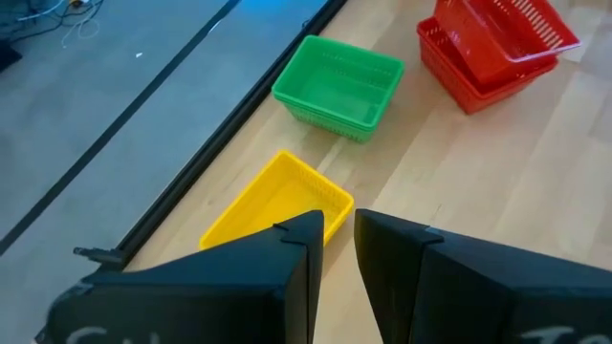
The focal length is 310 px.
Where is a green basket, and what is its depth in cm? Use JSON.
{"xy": [335, 86], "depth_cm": 48.6}
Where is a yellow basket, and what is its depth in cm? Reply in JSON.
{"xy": [290, 190], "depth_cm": 41.1}
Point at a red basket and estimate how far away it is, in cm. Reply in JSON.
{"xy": [509, 33], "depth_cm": 44.1}
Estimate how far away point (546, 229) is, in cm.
36.8
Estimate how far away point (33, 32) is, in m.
2.053
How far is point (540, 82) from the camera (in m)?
0.456
